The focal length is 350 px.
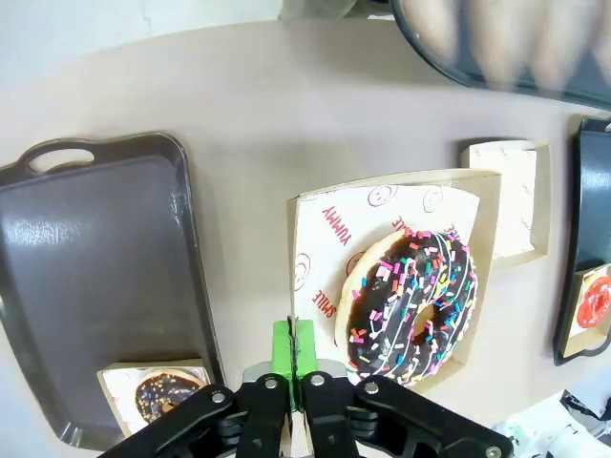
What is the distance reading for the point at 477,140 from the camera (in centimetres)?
35.1

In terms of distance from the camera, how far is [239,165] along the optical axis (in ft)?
1.070

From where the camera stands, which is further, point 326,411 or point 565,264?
point 565,264

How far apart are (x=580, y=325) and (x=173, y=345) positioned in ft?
1.886

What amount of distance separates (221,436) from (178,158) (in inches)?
10.52

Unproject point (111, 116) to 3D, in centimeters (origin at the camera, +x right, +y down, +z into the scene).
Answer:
(-19.5, -11.7, 29.8)

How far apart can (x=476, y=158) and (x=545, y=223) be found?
134mm

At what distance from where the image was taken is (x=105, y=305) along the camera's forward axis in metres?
0.334

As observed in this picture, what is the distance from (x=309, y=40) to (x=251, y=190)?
0.162 m

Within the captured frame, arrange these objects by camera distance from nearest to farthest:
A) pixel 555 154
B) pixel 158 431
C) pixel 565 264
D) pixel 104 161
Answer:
pixel 158 431 < pixel 104 161 < pixel 555 154 < pixel 565 264

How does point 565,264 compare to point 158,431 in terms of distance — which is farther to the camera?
point 565,264

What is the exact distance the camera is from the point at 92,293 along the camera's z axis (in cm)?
33.0

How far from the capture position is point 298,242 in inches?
5.72

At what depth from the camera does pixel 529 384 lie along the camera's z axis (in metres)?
0.455

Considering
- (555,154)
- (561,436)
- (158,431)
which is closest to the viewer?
(158,431)

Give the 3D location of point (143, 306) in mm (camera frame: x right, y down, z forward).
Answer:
(-173, 79, 340)

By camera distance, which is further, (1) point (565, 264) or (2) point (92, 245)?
(1) point (565, 264)

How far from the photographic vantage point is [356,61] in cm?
31.7

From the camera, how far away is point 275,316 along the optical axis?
364 mm

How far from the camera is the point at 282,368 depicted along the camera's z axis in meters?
0.110

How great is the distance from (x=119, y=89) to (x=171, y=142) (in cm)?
9.3

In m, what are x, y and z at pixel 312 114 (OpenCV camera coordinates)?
(0.008, -0.116, 0.324)

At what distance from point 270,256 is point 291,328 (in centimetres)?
21.9
